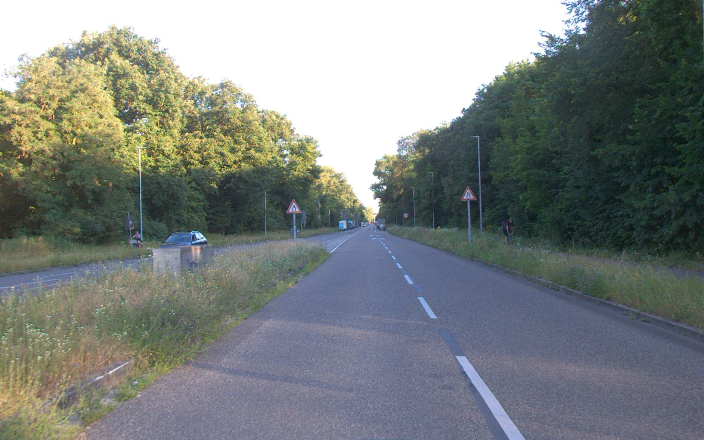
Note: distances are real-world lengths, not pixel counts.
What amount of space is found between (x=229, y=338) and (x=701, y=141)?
17221 millimetres

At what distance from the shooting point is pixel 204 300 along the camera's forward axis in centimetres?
759

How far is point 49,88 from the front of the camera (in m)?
46.2

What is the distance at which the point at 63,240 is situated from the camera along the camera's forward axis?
142 ft

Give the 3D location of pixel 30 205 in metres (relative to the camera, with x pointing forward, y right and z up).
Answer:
(49.14, -26.07, 1.12)

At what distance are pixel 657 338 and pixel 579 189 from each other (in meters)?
19.2

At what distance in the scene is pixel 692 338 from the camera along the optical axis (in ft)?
27.2

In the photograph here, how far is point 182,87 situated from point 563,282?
54.7 m

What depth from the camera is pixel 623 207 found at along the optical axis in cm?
2341

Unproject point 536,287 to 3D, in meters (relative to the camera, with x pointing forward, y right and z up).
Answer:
(15.31, 4.68, -1.63)

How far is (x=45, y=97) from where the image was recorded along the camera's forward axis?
4623cm

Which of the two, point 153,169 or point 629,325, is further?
point 153,169

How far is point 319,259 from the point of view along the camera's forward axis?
26.8 m

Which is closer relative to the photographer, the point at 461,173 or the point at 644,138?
the point at 644,138

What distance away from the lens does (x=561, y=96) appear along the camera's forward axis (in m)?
24.7

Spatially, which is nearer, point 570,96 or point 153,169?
point 570,96

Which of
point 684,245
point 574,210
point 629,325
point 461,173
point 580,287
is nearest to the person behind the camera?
point 629,325

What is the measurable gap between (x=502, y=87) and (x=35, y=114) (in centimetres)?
3816

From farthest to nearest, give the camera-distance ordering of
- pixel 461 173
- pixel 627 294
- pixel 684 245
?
pixel 461 173
pixel 684 245
pixel 627 294

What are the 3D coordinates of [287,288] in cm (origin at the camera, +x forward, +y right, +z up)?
(1453, -155, -158)

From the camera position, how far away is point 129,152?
59554 millimetres

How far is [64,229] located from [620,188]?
3664 centimetres

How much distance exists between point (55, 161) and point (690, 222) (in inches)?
1998
